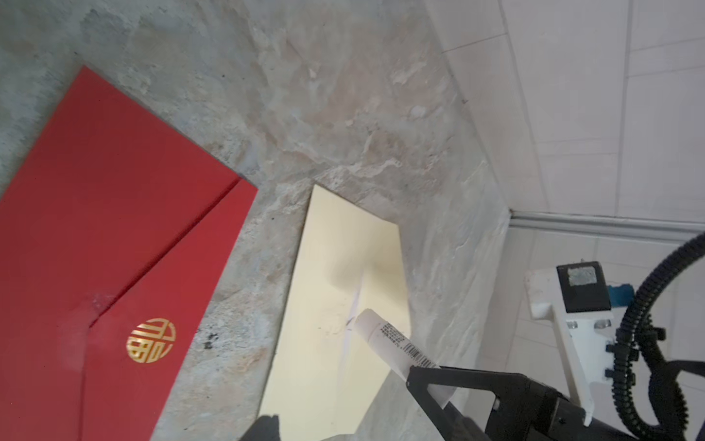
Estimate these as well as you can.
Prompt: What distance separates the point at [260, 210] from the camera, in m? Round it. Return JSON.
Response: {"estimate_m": 0.25}

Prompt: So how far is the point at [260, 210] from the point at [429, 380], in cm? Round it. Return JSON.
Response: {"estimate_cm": 17}

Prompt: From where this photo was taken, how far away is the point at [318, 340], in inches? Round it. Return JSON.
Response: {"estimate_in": 12}

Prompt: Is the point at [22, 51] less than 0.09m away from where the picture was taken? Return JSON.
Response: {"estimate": false}

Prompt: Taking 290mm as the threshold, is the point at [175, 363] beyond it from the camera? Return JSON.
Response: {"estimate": false}

